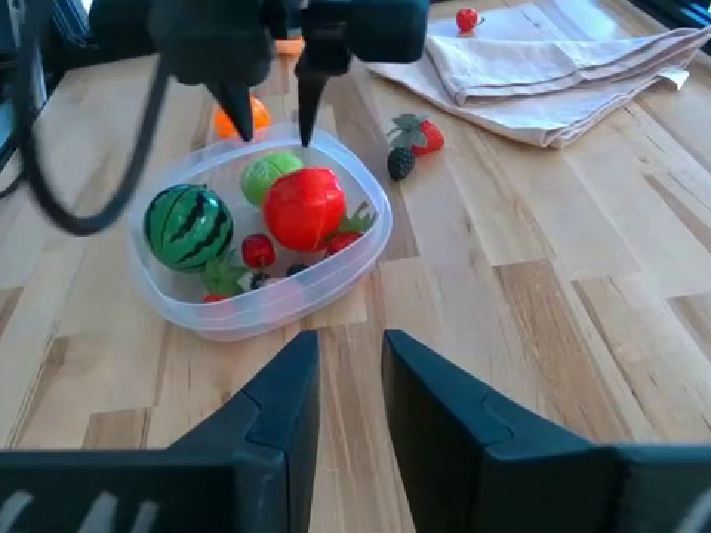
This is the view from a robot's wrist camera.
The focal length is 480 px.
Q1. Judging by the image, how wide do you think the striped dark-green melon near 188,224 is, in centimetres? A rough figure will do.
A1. Just about 6 centimetres.

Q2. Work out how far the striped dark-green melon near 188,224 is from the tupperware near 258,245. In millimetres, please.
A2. Roughly 48 millimetres.

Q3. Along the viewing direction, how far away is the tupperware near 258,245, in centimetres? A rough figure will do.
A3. Close to 32 centimetres.

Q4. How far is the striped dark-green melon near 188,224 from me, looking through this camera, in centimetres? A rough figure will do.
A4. I'd estimate 30 centimetres.

